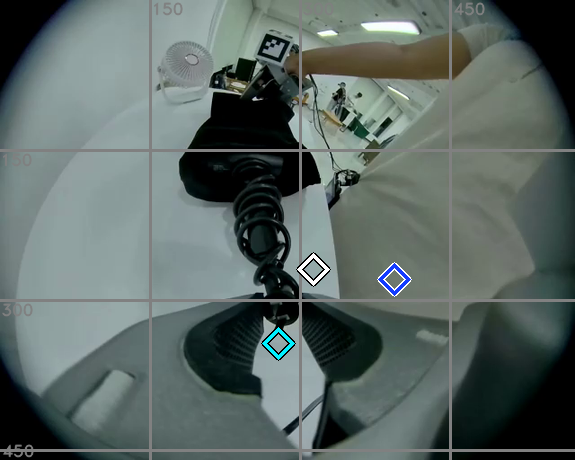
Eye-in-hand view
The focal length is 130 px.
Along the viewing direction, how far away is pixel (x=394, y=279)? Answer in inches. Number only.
7.0
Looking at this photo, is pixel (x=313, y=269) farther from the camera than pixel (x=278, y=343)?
yes
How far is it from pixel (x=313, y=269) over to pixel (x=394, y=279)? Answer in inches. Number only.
5.5
